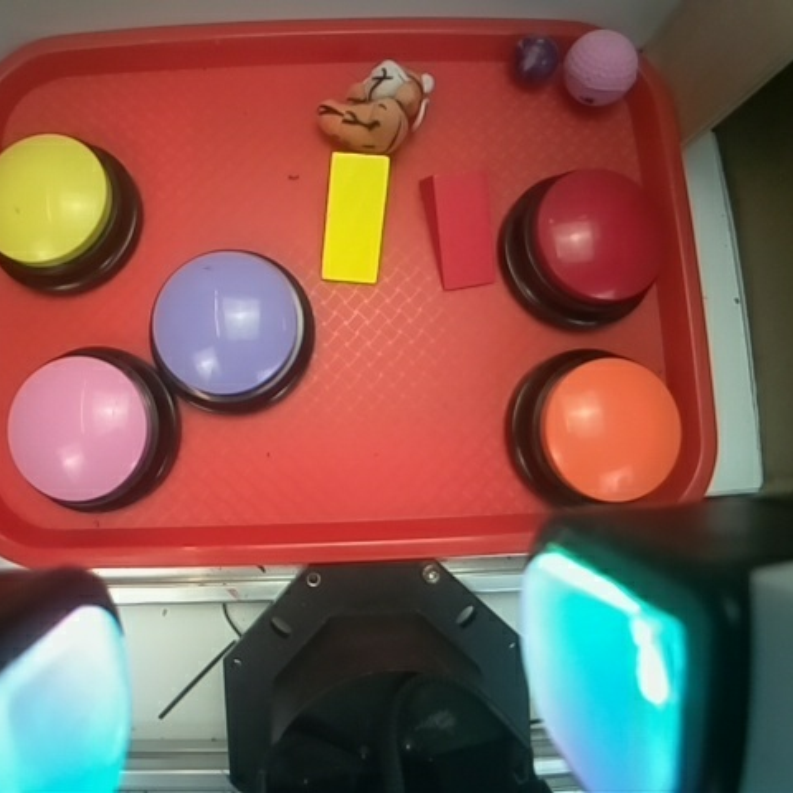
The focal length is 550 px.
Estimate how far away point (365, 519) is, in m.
0.29
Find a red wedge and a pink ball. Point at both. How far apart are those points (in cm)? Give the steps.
Red wedge: pixel (456, 228), depth ≈ 29.1 cm
Pink ball: pixel (600, 68), depth ≈ 28.0 cm
Difference in the image plane ≈ 11.7 cm
Depth difference = 29.1 − 28.0 = 1.1 cm
Total distance = √(difference in the image plane² + depth difference²) = √(11.7² + 1.1²) = 11.8 cm
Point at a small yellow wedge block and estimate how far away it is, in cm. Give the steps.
Pixel: (357, 217)
Edge pixels: (349, 281), (361, 154)
Size in the image = √((361 − 349)² + (281 − 154)²) = 128 px
Physical size ≈ 6.5 cm
Depth = focal length × physical size / size in the image = 550 × 6.5 / 128 = 27.9 cm
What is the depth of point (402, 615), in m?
0.26
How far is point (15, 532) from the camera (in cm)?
28.3
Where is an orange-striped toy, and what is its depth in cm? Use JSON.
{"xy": [377, 108], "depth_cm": 28.0}
